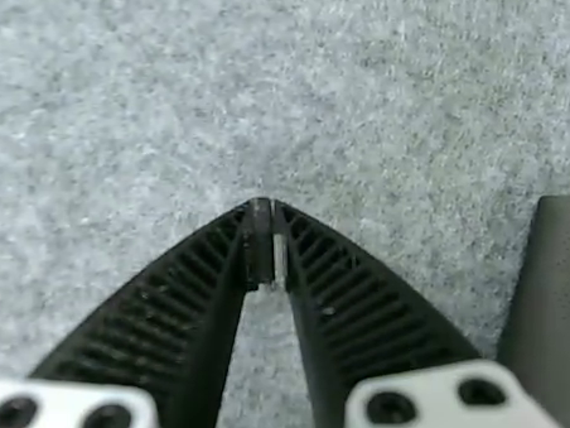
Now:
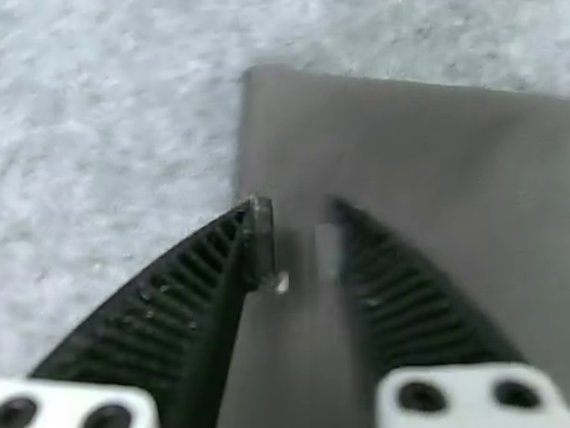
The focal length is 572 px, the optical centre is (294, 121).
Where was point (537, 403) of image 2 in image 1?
on the gripper
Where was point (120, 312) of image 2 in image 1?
on the gripper
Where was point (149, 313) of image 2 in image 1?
on the gripper
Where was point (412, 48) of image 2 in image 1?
out of view
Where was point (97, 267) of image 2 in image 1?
hidden
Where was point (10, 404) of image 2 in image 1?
on the gripper
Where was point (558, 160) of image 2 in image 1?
out of view
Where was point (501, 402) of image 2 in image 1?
on the gripper
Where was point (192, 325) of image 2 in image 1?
on the gripper
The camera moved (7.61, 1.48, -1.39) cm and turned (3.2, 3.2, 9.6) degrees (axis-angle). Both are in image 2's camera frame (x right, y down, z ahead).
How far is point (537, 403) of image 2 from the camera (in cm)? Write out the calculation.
Match in image 1: it moves with the camera, so can't triangulate
Depth by eye ≈ 7.4 cm
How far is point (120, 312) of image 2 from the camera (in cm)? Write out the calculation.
Match in image 1: it moves with the camera, so can't triangulate
Depth by eye ≈ 9.1 cm
